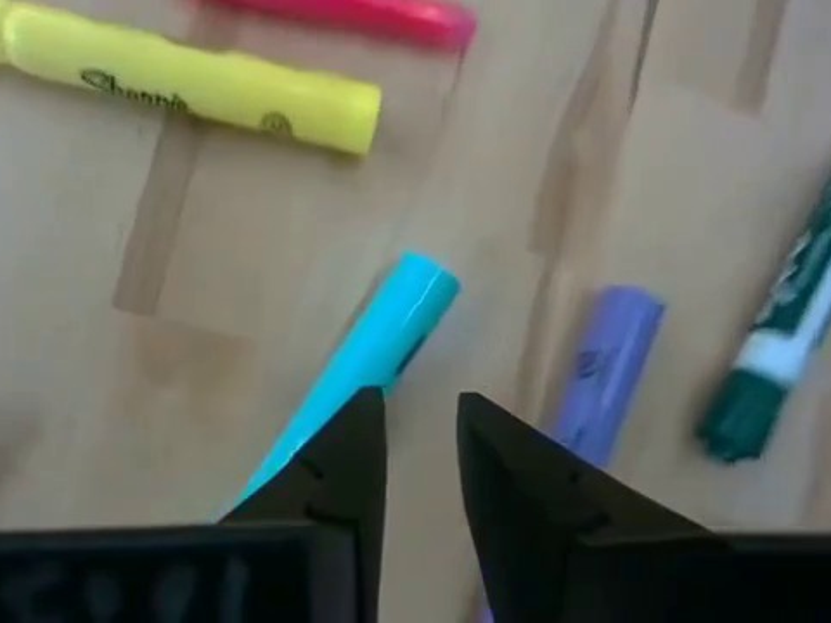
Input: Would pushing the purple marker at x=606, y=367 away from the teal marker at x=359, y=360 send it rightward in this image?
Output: yes
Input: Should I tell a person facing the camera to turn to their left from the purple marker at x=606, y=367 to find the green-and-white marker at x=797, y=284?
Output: yes
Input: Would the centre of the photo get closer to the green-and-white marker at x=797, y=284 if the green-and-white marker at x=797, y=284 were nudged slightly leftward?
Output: yes
